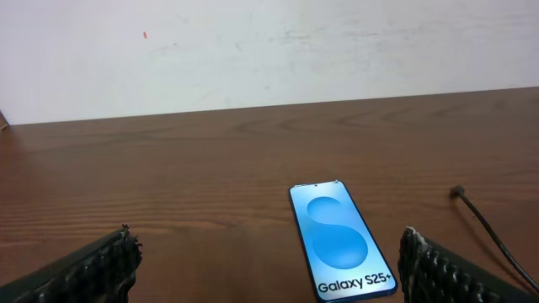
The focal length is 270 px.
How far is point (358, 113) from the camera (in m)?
0.565
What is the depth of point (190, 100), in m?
0.608
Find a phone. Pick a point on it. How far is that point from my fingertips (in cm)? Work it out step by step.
Where the fingertips would meet: pixel (268, 248), depth: about 9.5 cm
Phone: pixel (352, 277), depth: about 25.4 cm
Ahead = object depth - fingertip depth = 25.4 - 9.5 = 15.9 cm
Right of the fingertips: about 7.6 cm
Down from the fingertips: about 8.3 cm
Distance = sqrt(ahead^2 + right^2 + down^2) = sqrt(15.9^2 + 7.6^2 + 8.3^2) = 19.5 cm
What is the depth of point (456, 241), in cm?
28.9
